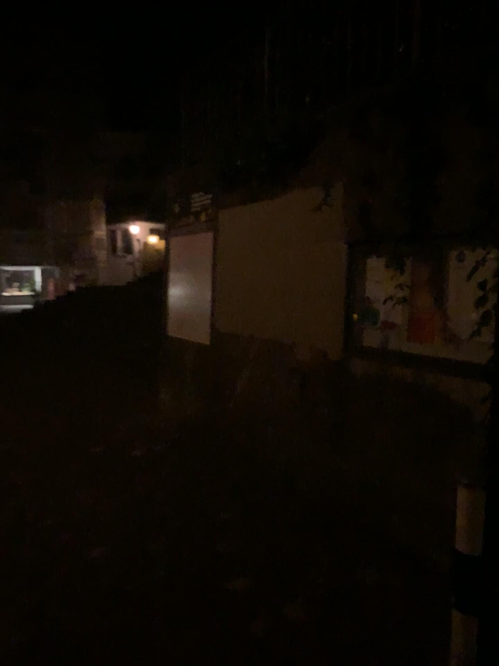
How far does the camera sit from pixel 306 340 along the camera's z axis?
3.46 metres

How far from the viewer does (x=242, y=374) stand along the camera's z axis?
13.7 ft

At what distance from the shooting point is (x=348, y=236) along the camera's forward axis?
122 inches

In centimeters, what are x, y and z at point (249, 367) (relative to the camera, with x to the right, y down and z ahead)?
(1, 30, 406)

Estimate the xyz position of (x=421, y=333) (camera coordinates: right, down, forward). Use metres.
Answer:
(0.83, 0.04, 2.70)

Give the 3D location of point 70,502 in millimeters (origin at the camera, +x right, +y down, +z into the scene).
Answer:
(-1122, 1110, 3529)

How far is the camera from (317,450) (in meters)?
3.37

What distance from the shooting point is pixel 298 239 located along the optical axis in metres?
3.52

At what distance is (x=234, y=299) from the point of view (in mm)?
4266

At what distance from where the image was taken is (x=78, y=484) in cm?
381

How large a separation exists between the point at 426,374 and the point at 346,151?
1213 millimetres

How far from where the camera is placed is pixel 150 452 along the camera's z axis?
4398 millimetres

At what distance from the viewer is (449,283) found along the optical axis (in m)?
2.56

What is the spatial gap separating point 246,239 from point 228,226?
1.09 ft
